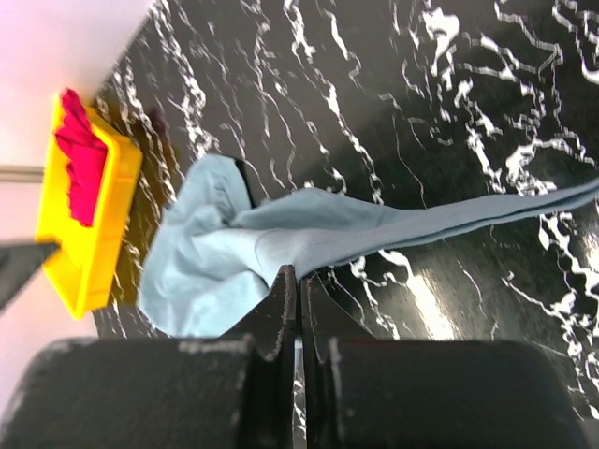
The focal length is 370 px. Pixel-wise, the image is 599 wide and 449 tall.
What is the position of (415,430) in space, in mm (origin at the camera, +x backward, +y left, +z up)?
(-29, -9, -16)

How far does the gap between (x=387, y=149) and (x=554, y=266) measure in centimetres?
17.8

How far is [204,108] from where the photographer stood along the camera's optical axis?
0.53 metres

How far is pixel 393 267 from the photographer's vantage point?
0.37 meters

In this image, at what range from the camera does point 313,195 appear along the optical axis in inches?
15.81

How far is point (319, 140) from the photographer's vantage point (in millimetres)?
416

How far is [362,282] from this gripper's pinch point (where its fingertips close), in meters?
0.26

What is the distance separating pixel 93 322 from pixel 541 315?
83.9 centimetres

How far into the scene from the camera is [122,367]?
0.106ft

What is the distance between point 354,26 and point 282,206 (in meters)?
0.21

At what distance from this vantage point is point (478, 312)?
1.067 feet

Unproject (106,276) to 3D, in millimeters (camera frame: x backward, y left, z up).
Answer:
(-708, 383, -93)

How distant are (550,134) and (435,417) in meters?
0.33

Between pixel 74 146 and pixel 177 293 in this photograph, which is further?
pixel 74 146

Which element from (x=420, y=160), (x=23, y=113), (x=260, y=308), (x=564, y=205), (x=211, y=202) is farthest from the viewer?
(x=23, y=113)

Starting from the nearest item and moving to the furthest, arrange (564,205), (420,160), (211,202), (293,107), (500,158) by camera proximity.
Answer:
1. (564,205)
2. (500,158)
3. (420,160)
4. (293,107)
5. (211,202)

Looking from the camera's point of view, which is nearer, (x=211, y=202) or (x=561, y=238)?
(x=561, y=238)

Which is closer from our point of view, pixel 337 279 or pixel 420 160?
pixel 420 160

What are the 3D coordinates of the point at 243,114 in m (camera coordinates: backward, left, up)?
(-0.485, 0.079, 0.151)

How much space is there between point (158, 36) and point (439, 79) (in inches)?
18.75

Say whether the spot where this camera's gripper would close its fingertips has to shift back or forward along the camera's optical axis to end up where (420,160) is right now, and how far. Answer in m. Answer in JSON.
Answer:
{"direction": "forward", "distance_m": 0.199}

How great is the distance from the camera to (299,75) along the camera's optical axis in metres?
0.43

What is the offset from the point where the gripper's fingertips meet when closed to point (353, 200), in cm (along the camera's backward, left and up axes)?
(-23.3, -5.4, 4.8)

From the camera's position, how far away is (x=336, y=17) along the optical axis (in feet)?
1.29

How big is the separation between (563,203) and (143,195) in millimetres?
606

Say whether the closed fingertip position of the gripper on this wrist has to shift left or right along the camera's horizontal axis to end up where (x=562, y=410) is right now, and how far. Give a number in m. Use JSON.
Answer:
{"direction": "right", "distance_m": 0.023}

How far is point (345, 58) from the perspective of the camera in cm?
38.9
